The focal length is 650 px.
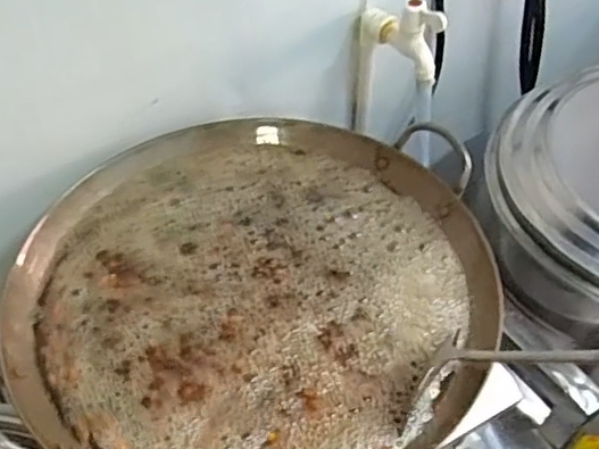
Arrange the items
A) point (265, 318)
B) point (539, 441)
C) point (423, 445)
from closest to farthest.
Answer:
point (423, 445) < point (265, 318) < point (539, 441)

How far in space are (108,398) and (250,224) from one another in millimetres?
238

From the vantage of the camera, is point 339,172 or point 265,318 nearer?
point 265,318

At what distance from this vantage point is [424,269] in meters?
0.653

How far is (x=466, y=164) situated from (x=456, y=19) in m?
0.343

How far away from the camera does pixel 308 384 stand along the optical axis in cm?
57.2

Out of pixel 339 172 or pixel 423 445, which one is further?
pixel 339 172

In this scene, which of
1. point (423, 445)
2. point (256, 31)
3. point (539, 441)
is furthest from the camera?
point (256, 31)

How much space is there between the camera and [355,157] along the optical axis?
2.498ft

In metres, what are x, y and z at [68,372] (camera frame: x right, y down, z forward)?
(-0.216, 0.138, 0.581)

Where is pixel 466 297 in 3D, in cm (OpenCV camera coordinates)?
(15.8, 7.2, 62.9)

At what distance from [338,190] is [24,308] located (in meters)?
0.351

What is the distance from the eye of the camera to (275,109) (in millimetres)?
951

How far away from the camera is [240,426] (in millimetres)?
544

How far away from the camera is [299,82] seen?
932mm

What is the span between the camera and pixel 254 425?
54.5 centimetres

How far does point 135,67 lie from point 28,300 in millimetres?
396

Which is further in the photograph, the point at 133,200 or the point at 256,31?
the point at 256,31

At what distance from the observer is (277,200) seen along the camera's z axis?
722 mm

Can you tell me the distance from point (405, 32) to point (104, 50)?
1.259 ft

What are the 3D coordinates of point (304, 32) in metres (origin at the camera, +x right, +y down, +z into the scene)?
(0.002, -0.238, 0.899)

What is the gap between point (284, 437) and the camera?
53.7 centimetres

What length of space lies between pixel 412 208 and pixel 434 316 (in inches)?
5.39
